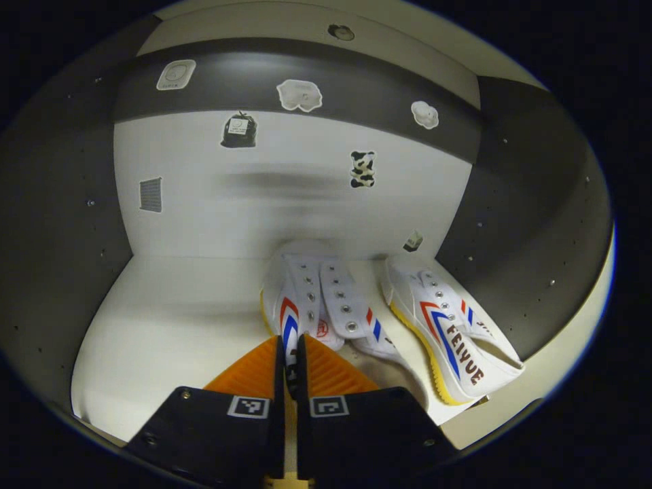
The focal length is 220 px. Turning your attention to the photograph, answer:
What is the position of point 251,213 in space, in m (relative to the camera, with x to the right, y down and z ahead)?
(-0.084, -0.040, 0.234)

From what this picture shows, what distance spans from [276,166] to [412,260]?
0.216m

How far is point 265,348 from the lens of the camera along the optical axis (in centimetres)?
11.1

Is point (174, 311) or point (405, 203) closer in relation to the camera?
point (174, 311)

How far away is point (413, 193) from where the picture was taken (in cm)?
28.6

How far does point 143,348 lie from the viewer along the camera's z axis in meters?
0.119

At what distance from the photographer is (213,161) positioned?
0.184m

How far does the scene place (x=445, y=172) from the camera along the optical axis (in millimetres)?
280

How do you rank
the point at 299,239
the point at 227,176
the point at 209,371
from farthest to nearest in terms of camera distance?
the point at 299,239 > the point at 227,176 > the point at 209,371

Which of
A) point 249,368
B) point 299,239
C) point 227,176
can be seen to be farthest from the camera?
point 299,239

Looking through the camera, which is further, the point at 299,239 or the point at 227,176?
the point at 299,239

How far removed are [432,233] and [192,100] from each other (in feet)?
1.299

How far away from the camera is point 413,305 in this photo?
0.647 feet

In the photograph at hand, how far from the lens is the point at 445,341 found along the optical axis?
15.0 cm

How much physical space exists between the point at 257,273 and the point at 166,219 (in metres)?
0.135

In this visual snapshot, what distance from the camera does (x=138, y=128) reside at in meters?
0.128

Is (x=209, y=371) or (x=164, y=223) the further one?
(x=164, y=223)

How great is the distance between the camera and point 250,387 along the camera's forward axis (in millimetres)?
71

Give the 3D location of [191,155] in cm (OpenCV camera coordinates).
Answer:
(-13.1, -10.5, 17.2)

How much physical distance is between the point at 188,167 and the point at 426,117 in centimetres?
29.8

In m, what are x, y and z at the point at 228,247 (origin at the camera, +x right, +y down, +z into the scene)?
(-0.121, 0.004, 0.251)

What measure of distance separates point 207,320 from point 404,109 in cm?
34.8

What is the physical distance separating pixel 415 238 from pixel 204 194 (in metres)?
0.315
